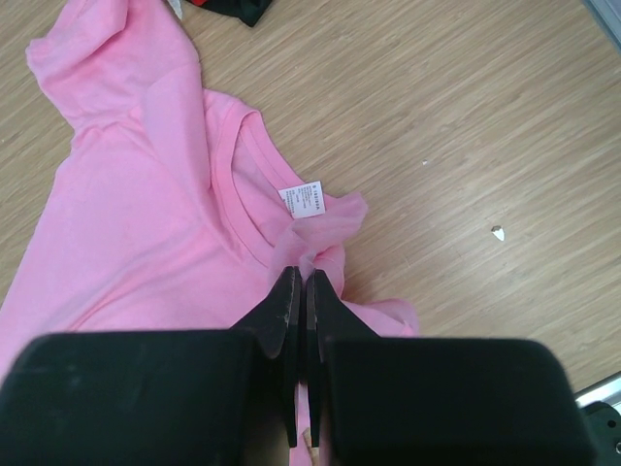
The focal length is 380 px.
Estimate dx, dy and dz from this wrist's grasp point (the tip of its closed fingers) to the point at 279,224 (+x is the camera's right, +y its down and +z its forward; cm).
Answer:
(-2.8, -2.5, 21.5)

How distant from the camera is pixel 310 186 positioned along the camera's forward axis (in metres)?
0.36

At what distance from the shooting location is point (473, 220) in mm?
336

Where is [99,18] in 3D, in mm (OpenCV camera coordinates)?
(-213, -214, 377)

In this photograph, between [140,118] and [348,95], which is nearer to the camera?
[348,95]

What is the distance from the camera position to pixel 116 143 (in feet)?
1.28

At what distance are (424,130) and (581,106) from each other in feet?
0.43

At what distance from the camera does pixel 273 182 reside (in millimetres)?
365

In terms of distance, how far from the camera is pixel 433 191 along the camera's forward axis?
0.34 metres

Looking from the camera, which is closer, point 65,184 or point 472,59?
point 472,59

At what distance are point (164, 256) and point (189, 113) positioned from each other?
14.5cm

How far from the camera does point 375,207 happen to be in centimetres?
35.0

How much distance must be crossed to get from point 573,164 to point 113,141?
1.440 ft

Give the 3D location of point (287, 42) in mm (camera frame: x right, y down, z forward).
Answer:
(-23, -182, 361)

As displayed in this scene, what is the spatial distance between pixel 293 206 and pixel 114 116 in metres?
0.21

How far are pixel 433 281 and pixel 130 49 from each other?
377mm

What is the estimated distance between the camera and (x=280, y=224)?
1.194 feet

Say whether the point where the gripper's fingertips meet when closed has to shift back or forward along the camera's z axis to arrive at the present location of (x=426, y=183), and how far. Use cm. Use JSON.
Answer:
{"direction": "forward", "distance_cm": 19.3}

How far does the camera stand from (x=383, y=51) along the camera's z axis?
347 mm

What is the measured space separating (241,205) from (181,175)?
0.07 m

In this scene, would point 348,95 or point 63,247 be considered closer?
point 348,95

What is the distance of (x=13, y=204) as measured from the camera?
0.41 meters

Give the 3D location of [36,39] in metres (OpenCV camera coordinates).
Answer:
(-0.290, -0.203, 0.396)

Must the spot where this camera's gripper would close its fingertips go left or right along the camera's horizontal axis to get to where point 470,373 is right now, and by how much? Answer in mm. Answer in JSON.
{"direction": "right", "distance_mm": 17}

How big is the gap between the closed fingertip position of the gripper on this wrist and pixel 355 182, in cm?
21.8
